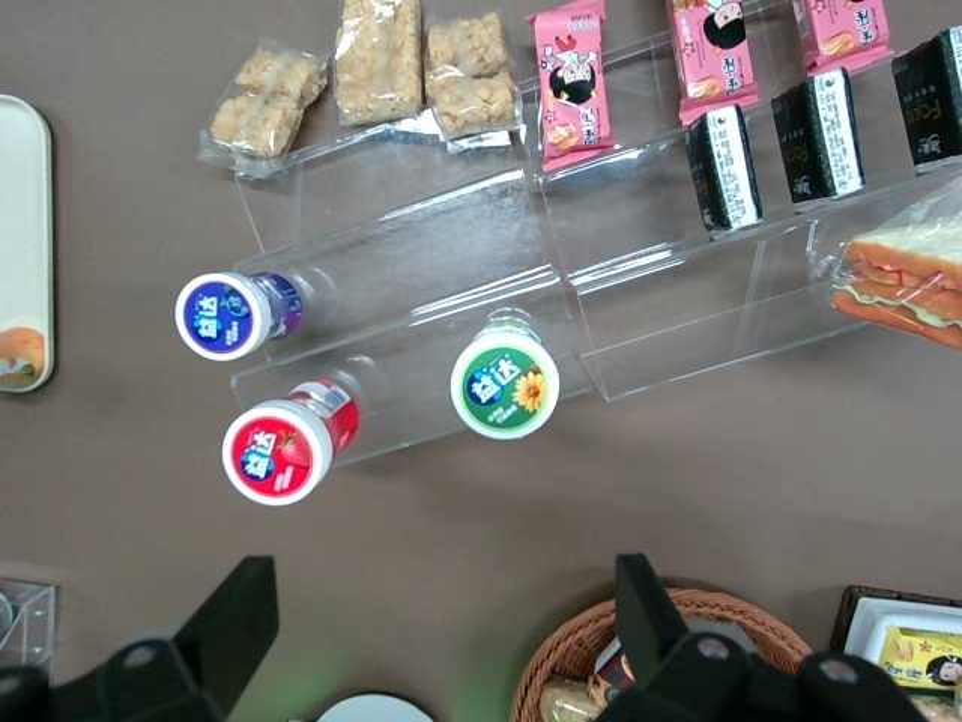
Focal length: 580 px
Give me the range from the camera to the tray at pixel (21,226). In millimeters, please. 529 mm
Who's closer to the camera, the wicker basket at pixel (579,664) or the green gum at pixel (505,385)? the green gum
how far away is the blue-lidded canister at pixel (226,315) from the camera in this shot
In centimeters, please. 36 cm
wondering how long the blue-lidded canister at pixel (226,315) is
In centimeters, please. 9 cm
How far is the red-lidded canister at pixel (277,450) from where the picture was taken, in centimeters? 31 cm
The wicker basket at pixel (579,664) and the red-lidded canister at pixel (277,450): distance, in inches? 15 in
